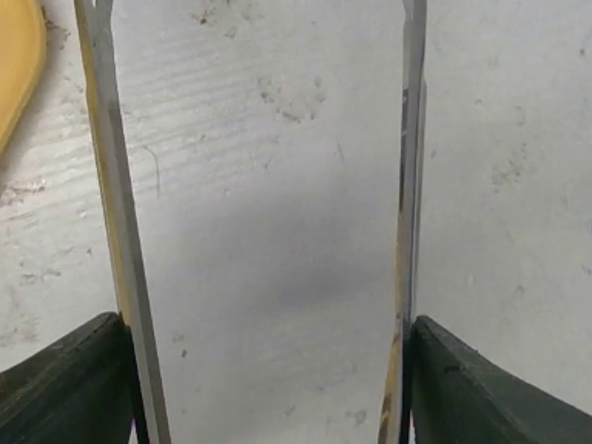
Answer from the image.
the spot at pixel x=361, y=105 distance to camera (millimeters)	253
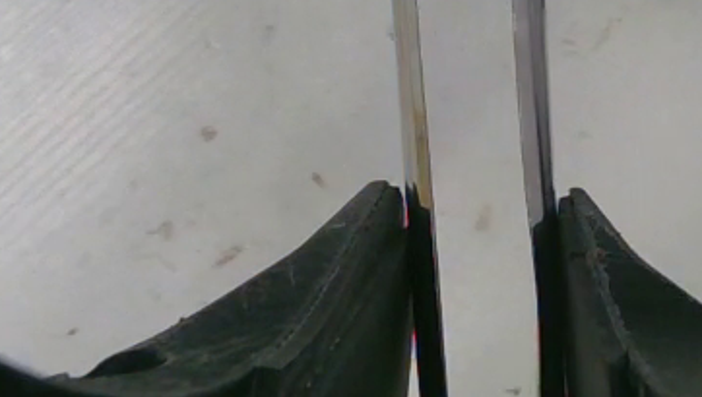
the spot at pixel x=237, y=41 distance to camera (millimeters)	313
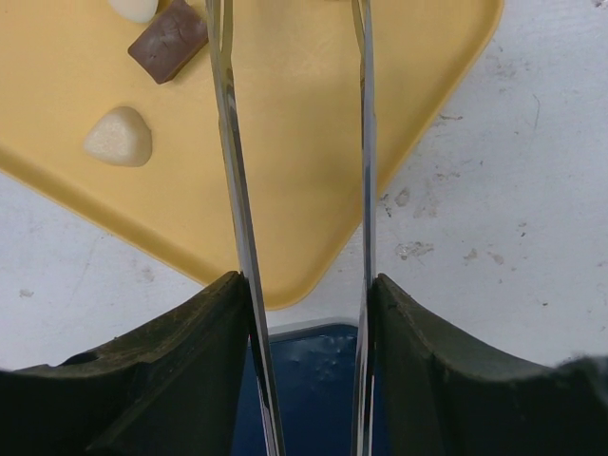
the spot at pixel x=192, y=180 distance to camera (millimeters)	232
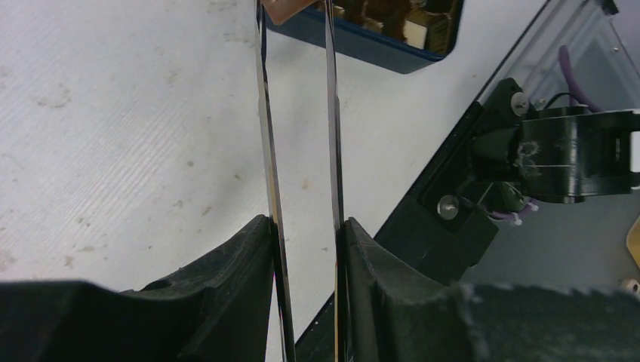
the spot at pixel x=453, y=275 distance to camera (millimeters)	397
